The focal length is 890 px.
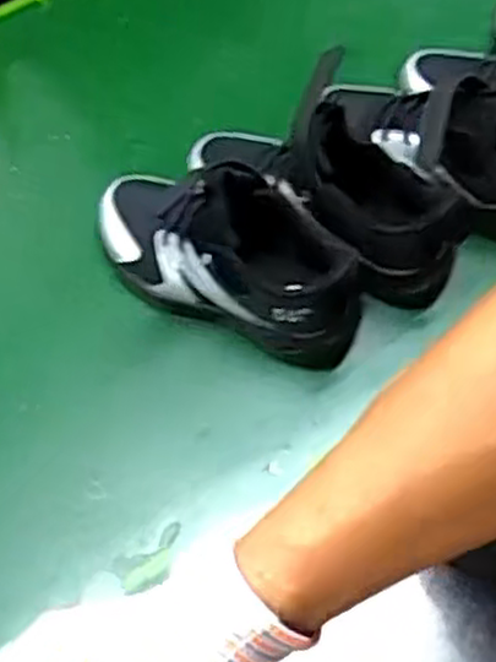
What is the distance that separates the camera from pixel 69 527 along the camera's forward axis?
610mm

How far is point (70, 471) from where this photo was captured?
2.054 ft

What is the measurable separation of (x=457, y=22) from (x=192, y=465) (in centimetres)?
71.8

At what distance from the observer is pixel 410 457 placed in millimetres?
312

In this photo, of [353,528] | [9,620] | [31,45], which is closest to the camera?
[353,528]

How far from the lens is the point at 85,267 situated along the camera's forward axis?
72.7 centimetres

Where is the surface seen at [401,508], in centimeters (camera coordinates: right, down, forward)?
(5.3, 6.2, 31.2)

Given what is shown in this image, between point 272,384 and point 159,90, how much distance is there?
33.6 centimetres

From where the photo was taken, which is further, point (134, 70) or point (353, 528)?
point (134, 70)

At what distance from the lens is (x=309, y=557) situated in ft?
1.039

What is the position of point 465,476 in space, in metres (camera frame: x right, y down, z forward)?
(0.075, 0.050, 0.310)

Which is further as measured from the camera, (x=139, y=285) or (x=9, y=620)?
(x=139, y=285)

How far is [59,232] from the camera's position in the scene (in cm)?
74.7

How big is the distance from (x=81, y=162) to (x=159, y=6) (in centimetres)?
20.5

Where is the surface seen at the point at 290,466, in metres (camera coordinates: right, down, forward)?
(0.030, 0.097, 0.635)

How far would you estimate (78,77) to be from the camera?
836mm

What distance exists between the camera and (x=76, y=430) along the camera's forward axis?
0.647 metres

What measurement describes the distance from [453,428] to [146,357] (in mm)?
397

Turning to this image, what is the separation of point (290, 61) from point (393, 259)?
0.289 m

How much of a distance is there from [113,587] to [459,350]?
1.178 ft

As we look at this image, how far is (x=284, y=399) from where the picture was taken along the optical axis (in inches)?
25.92

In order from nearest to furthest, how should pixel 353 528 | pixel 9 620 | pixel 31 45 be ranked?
pixel 353 528 < pixel 9 620 < pixel 31 45

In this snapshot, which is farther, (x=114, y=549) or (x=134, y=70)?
(x=134, y=70)
